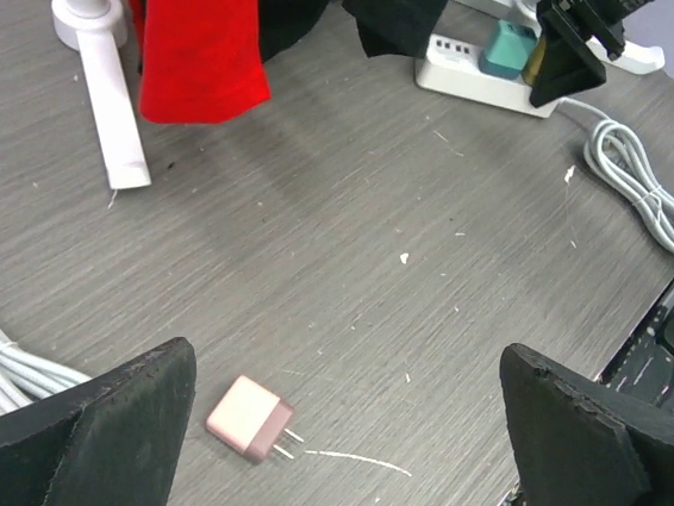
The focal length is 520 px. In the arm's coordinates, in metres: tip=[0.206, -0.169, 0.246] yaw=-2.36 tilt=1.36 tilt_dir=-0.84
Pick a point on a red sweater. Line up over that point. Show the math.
Red sweater: pixel (198, 36)
Spot straight below the gripper: (266, 469)
Offset right in the image ≈ -0.069 m
Offset up in the image ≈ 0.191 m
Image right, in the arm's axes = (cos(yaw), sin(yaw)) = (cos(-2.36), sin(-2.36)) = (-0.710, -0.704)
Image up, in the arm's axes = (-sin(yaw), cos(yaw)) = (0.704, -0.710)
Move = offset right × image right + offset up × image up = -0.069 × (-0.710, -0.704) + 0.191 × (0.704, -0.710) = (0.183, -0.087) m
New position = tip + move = (0.206, -0.169) + (0.183, -0.087) = (0.389, -0.256) m
Distance to move = √(0.183² + (-0.087)²) = 0.203 m
Lined up to begin with (within 0.02 m)? 0.203 ≥ 0.02, so no
